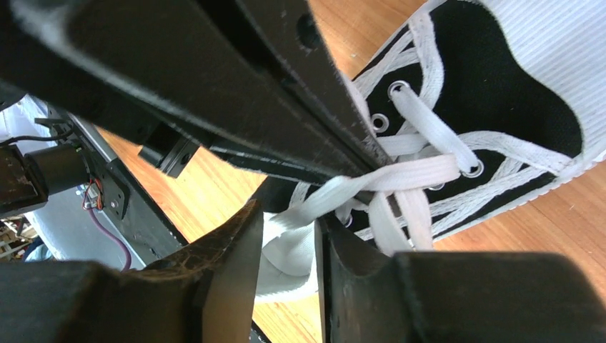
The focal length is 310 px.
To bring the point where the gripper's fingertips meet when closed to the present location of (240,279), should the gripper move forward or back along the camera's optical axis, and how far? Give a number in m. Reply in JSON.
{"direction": "back", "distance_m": 0.060}

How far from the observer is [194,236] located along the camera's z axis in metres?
0.360

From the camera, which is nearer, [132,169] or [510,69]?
[510,69]

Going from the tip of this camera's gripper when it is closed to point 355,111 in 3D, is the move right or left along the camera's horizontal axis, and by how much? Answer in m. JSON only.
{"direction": "right", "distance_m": 0.024}

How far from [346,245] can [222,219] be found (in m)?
0.247

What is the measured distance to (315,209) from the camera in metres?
0.117

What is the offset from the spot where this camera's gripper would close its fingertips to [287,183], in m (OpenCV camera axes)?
(0.000, -0.011, 0.005)

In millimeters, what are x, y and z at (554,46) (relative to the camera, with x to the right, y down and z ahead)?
(85, -41, 101)

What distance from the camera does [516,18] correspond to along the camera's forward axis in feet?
0.340

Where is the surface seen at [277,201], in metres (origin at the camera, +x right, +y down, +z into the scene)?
(-0.011, 0.016, 0.156)

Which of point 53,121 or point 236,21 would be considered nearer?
point 236,21

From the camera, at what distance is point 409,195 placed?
10.8 cm

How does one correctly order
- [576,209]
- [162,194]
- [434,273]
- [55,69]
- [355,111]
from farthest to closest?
1. [162,194]
2. [576,209]
3. [355,111]
4. [55,69]
5. [434,273]

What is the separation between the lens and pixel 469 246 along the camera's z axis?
18.1cm

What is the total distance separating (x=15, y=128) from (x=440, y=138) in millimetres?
780

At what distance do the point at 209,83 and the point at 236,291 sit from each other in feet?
0.183

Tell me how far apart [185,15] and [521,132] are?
121mm

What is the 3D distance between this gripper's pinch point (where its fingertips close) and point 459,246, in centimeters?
11.2

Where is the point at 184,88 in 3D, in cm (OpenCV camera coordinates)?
(-2.4, -1.7, 6.4)

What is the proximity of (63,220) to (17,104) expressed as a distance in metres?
0.243

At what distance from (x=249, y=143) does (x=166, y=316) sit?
0.046 m

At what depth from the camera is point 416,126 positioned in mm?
122

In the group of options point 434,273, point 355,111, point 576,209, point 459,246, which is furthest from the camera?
point 459,246

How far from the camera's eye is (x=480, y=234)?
6.88 inches

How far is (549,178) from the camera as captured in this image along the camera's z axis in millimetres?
116

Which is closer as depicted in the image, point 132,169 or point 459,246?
point 459,246

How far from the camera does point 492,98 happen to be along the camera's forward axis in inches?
4.57
